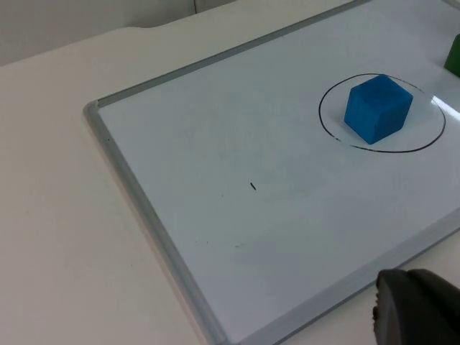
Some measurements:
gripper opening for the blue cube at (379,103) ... 7.5 centimetres
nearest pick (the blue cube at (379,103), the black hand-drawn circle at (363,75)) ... the blue cube
